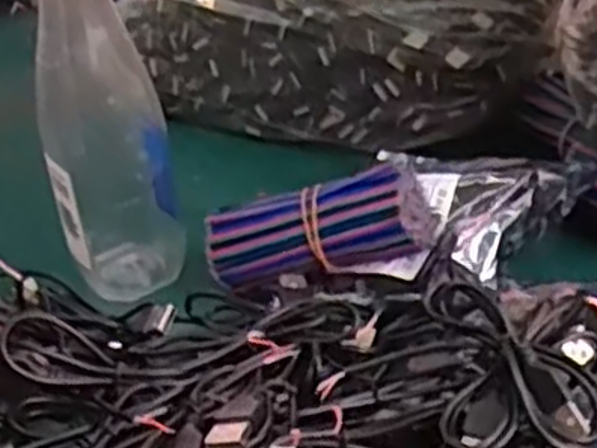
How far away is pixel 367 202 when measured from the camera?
0.45 meters

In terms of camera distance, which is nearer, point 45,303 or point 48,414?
point 48,414

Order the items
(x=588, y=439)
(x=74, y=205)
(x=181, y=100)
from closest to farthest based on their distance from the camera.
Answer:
1. (x=588, y=439)
2. (x=74, y=205)
3. (x=181, y=100)

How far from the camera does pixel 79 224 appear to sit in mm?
468

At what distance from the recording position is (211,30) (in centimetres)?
62.1

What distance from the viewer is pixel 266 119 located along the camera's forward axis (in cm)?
60.2

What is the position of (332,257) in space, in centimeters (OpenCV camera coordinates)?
(1.6, 1.5, 46.0)

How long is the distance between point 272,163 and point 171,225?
0.12m

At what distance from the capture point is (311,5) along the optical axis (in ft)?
1.90

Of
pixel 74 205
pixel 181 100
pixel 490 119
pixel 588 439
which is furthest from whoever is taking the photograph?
pixel 181 100

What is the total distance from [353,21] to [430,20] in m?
0.04

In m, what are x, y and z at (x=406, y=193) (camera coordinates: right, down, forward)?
(0.049, -0.014, 0.451)

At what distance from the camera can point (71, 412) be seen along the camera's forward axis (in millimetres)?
356

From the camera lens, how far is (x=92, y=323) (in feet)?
1.44

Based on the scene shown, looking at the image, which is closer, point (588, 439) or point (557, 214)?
point (588, 439)

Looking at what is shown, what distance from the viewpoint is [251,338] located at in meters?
0.39

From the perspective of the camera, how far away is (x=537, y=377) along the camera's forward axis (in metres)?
0.35

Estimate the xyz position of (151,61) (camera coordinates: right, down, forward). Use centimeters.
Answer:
(-9.6, -10.7, 64.5)

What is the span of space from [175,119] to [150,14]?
0.07 meters

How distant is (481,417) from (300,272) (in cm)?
14.1

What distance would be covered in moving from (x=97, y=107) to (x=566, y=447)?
0.25 m

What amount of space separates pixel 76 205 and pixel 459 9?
0.819 ft
